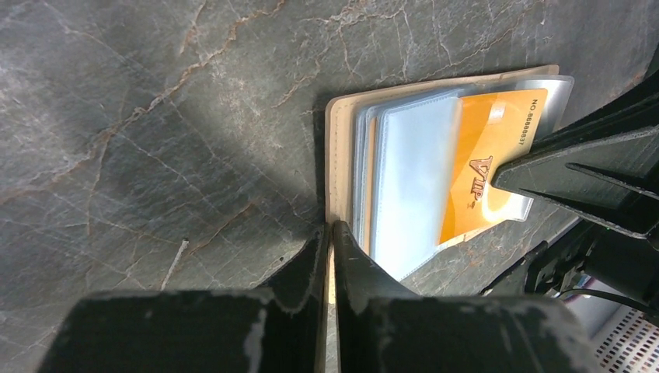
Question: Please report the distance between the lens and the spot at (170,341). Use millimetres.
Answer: 31 millimetres

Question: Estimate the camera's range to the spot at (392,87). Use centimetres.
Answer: 14.0 centimetres

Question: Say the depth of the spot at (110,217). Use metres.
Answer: 0.103 metres

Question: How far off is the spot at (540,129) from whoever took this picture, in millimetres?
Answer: 190 millimetres

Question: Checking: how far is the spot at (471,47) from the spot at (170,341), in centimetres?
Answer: 16.8 centimetres

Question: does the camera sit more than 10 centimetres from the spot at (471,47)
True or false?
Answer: true

